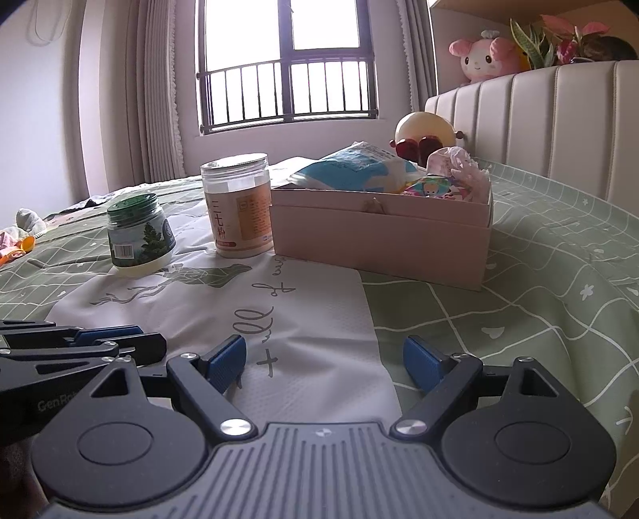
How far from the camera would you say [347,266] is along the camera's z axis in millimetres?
258

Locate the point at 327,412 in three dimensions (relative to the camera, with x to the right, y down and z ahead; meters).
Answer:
(0.001, 0.063, 0.121)

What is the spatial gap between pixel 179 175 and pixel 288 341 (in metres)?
2.330

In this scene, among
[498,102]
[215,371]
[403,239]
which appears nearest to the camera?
[215,371]

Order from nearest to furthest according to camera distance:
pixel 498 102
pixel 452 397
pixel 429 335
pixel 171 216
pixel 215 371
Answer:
1. pixel 452 397
2. pixel 215 371
3. pixel 429 335
4. pixel 171 216
5. pixel 498 102

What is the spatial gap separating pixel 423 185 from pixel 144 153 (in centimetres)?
244.3

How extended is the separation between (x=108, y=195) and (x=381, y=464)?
5.449 feet

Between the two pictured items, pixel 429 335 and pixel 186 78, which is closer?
pixel 429 335

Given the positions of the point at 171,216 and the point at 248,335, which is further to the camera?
the point at 171,216

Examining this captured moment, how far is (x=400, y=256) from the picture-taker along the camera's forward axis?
23.0 cm

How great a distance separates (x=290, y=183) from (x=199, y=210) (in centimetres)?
31.4

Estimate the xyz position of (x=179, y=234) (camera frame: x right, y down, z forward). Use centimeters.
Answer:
(-21.1, -5.2, 39.9)

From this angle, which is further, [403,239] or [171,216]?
[171,216]

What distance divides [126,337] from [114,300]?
0.116 meters

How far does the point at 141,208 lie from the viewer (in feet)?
0.902

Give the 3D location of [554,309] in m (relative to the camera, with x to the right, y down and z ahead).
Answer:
(0.146, 0.025, 0.146)

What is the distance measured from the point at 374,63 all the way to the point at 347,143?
71.4cm

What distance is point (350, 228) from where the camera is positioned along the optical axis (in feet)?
0.801

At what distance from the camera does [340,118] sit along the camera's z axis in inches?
81.24

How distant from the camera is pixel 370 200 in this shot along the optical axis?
22.6 cm

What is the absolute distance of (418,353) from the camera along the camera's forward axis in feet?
0.382

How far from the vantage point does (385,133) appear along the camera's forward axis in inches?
82.51

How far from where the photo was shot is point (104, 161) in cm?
159.2
